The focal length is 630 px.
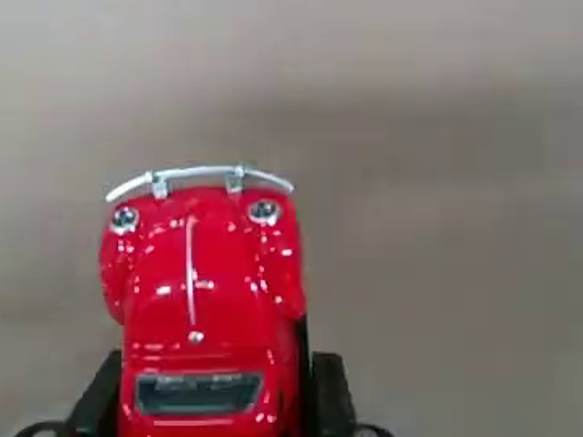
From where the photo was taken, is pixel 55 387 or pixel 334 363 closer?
pixel 334 363

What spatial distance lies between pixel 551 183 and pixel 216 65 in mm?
128

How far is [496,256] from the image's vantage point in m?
0.239

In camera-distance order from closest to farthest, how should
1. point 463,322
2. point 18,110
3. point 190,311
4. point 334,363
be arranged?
point 190,311, point 334,363, point 18,110, point 463,322

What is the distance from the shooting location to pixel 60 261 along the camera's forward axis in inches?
9.23

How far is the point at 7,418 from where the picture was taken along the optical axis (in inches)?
10.00

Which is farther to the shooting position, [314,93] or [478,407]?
[478,407]

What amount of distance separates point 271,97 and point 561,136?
10.4 cm

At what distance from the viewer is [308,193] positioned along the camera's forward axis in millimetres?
230

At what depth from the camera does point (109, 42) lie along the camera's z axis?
0.211 metres

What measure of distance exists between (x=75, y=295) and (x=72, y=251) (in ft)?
0.059

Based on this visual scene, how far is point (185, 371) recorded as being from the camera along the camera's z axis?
0.396 feet

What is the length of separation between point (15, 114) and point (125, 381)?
0.137 metres

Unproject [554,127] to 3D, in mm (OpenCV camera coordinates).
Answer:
(93, -33, 225)

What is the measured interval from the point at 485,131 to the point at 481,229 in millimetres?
36

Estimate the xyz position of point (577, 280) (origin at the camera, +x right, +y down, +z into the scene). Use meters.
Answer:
(0.107, 0.023, 0.243)

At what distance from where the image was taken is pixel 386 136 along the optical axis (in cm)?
22.5

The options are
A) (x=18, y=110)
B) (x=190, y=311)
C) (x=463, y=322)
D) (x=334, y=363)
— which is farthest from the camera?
(x=463, y=322)

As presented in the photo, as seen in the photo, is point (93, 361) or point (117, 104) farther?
point (93, 361)

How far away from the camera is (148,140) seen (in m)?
0.222

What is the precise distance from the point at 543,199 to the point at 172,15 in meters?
0.148

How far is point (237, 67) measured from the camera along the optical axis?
216 millimetres

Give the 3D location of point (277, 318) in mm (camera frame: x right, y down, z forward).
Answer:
(-3, 20, 128)
